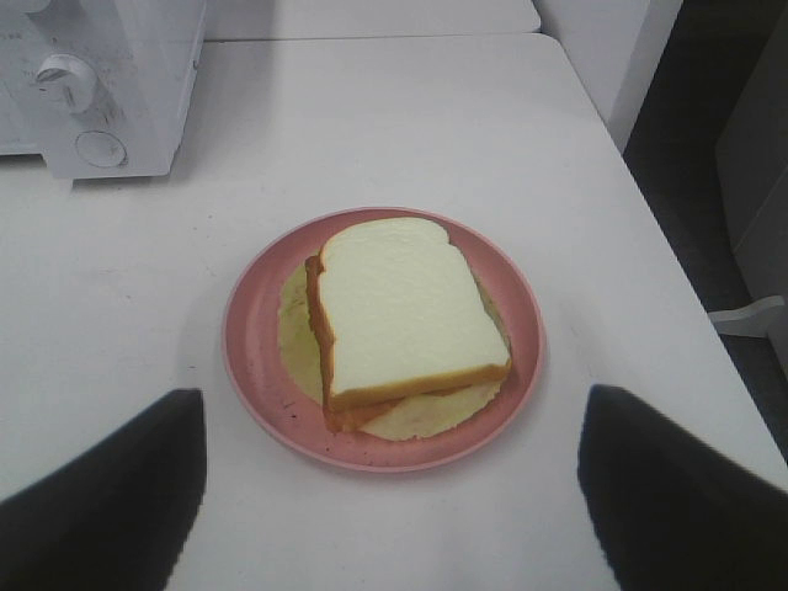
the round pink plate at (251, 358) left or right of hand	left
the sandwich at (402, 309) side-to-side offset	1.0 centimeters to the right
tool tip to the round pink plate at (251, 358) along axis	25.1 centimeters
